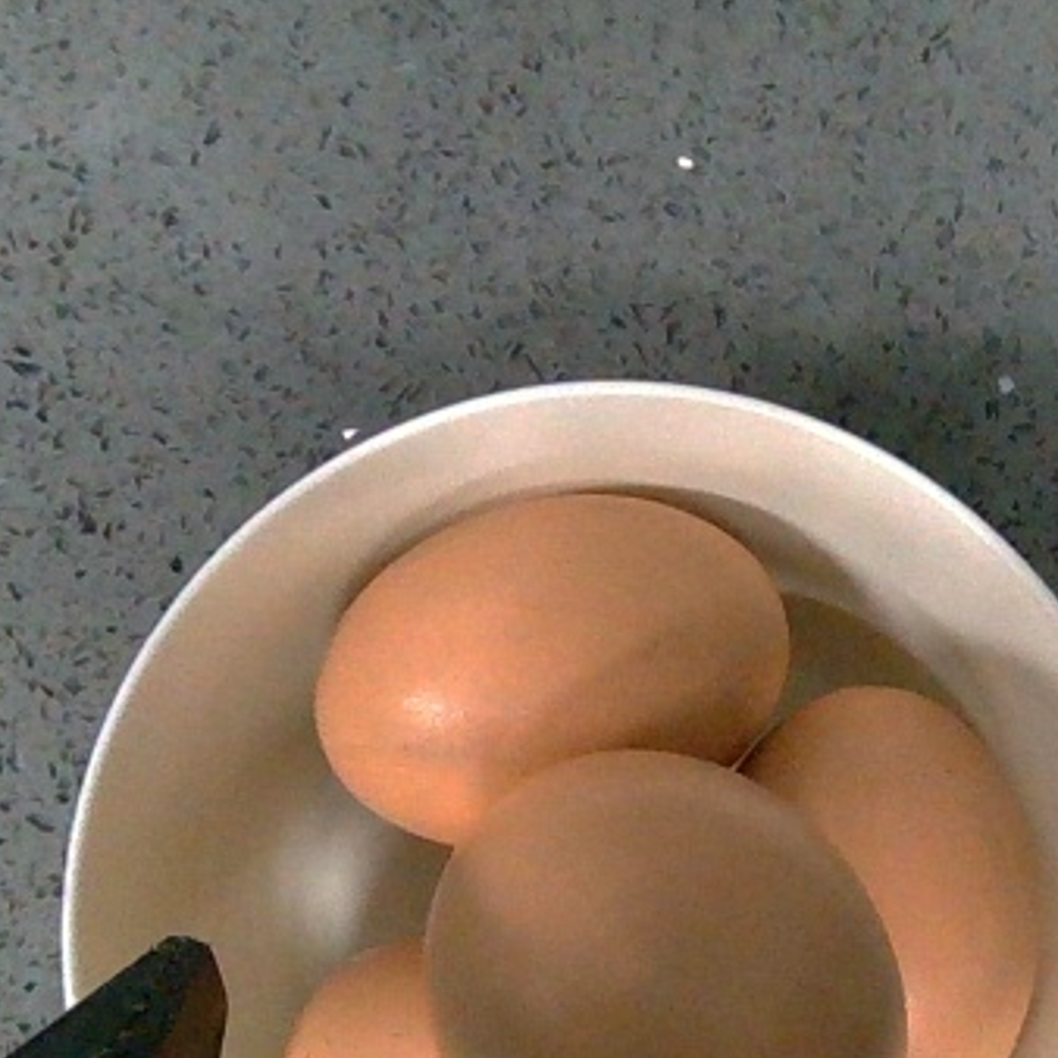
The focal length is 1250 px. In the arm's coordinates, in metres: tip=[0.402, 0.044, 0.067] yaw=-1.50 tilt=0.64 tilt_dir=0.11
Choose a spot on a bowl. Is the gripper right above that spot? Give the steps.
Bowl: pixel (217, 827)
Where the gripper would land: (703, 980)
Offset right in the image ≈ -0.056 m
Offset up in the image ≈ 0.012 m
Image right, in the arm's axes = (cos(yaw), sin(yaw)) = (cos(-1.50), sin(-1.50)) = (0.071, -0.997)
Image up, in the arm's axes = (-sin(yaw), cos(yaw)) = (0.997, 0.071)
Move = offset right × image right + offset up × image up = -0.056 × (0.071, -0.997) + 0.012 × (0.997, 0.071) = (0.008, 0.057) m
Goal = tip + move = (0.402, 0.044) + (0.008, 0.057) = (0.410, 0.101) m
Length of the move = √(0.008² + 0.057²) = 0.058 m
Lined up (within 0.02 m)? 0.058 ≥ 0.02, so no
